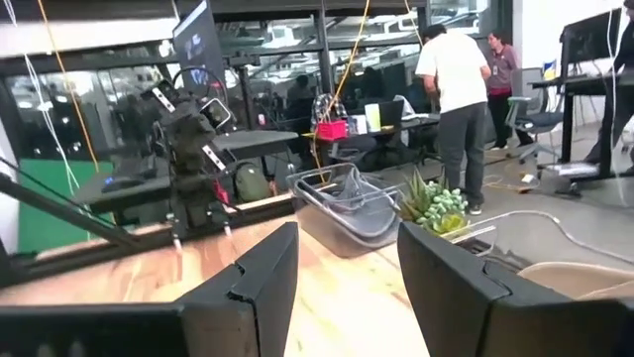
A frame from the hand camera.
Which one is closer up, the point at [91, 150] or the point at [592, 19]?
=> point at [592, 19]
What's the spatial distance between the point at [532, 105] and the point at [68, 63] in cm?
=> 525
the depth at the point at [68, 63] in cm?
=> 319
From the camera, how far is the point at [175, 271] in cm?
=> 57
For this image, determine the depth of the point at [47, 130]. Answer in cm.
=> 316
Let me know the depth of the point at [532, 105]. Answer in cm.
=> 400
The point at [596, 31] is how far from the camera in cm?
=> 270
